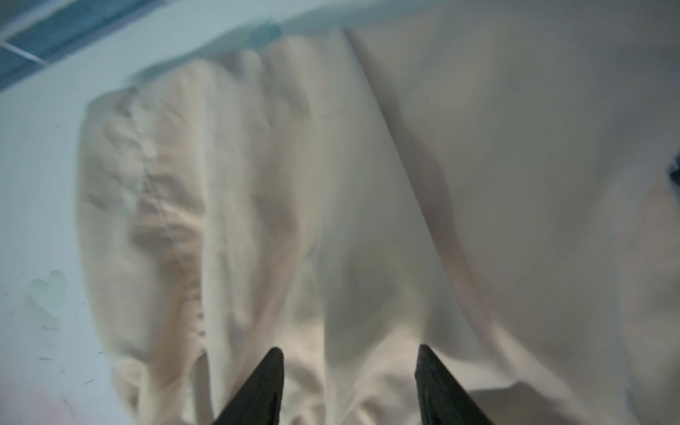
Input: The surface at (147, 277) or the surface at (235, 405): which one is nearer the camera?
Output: Going with the surface at (235, 405).
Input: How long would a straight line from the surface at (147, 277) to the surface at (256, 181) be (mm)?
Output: Best guess: 69 mm.
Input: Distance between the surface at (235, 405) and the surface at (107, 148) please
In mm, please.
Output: Somewhere around 129 mm.
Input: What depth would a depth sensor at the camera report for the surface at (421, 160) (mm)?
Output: 109 mm, roughly.
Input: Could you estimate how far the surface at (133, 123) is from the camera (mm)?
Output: Looks like 117 mm.
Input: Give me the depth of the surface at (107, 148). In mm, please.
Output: I'd estimate 117 mm.
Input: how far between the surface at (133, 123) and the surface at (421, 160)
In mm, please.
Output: About 140 mm apart.
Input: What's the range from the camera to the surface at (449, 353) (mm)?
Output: Estimated at 96 mm.
